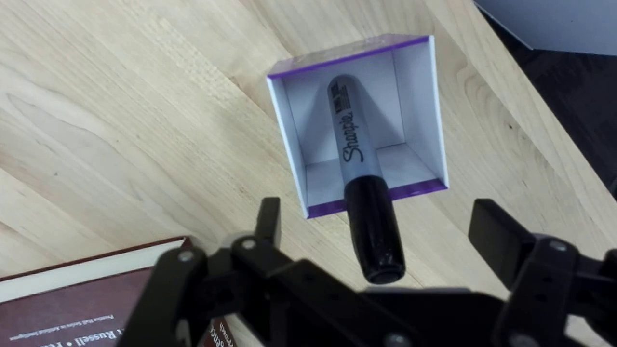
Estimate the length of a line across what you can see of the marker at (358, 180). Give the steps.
Real size: about 1.9 cm
Edge pixels: (345, 184), (382, 176)
Apparent size = sqrt((382 - 345)^2 + (184 - 176)^2) = 38 px
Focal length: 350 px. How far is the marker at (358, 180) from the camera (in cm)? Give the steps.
Distance = focal length * real size / apparent size = 350 * 1.9 / 38 = 17.5 cm
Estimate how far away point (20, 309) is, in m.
0.265
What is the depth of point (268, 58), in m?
0.240
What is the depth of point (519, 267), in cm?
12.6
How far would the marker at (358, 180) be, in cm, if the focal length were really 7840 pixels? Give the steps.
Distance = focal length * real size / apparent size = 7840 * 1.9 / 38 = 392.0 cm
